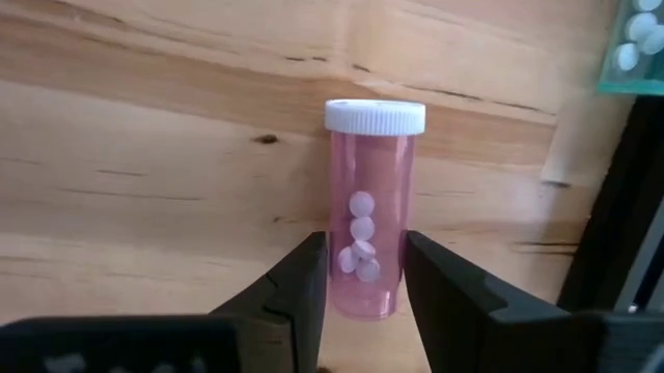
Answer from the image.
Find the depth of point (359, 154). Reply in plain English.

Roughly 91mm.

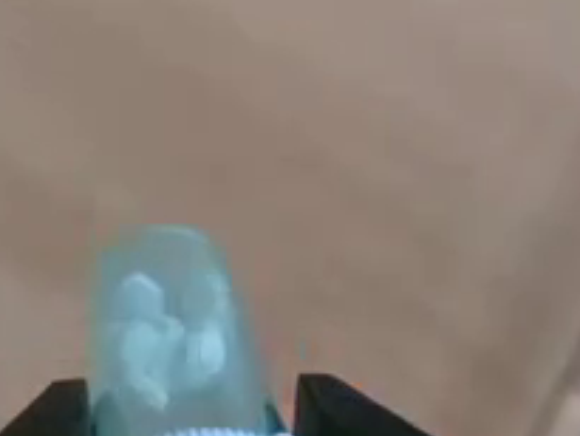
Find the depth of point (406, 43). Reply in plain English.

Roughly 201mm.

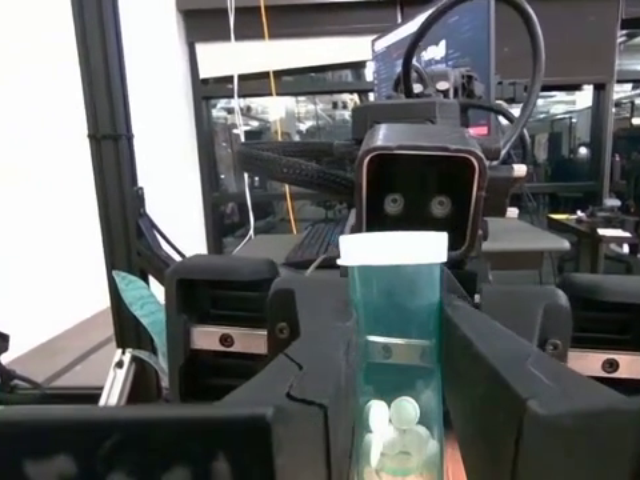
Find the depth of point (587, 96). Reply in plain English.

Roughly 3100mm.

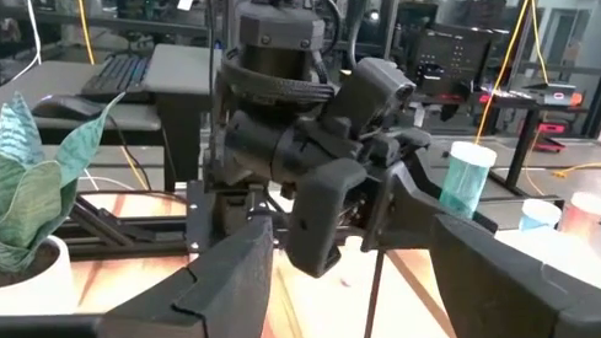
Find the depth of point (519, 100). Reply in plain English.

Roughly 2437mm.

